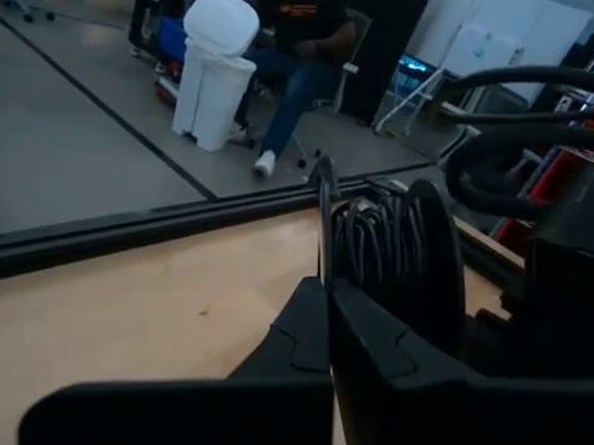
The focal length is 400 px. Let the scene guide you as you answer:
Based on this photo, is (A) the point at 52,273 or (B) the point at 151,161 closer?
(A) the point at 52,273

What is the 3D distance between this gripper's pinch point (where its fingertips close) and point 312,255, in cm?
34.2

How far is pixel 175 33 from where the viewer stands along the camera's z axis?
120.28 inches

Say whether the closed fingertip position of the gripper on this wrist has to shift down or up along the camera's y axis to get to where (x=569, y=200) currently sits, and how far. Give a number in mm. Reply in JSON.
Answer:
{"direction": "up", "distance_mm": 27}

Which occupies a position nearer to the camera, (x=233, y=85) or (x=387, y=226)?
(x=387, y=226)

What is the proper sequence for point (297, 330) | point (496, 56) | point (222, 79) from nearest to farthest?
point (297, 330) → point (222, 79) → point (496, 56)

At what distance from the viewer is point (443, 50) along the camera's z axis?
4.57 metres

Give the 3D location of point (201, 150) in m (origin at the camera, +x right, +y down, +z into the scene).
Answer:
(-0.634, -0.478, 2.645)

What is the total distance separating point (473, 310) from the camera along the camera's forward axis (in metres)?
0.47

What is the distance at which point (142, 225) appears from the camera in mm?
355

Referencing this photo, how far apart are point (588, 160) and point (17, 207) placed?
217.7cm

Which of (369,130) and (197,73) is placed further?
(369,130)

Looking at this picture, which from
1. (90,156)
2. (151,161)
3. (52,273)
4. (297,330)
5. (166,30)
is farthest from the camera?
(166,30)

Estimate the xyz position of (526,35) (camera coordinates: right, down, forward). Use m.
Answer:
(2.336, -1.908, 4.082)

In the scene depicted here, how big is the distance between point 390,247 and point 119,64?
13.315 feet

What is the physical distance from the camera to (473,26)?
4356 mm

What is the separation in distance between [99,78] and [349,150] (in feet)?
6.95

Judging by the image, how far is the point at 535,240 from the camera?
0.14 metres

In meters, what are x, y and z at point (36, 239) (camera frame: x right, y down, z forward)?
(-0.193, 0.012, 0.292)

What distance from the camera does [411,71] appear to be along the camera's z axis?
15.703 ft

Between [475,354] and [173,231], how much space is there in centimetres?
29.4

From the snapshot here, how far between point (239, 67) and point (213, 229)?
2.25 m

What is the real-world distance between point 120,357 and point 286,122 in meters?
2.52

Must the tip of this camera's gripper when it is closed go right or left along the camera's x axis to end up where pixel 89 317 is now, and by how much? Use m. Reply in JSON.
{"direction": "left", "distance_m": 0.153}

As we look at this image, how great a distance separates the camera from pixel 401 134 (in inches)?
188.19

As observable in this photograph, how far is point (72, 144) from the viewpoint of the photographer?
2.10 meters

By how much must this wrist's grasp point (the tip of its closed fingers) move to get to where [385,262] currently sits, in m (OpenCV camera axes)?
(0.019, -0.007, 0.019)
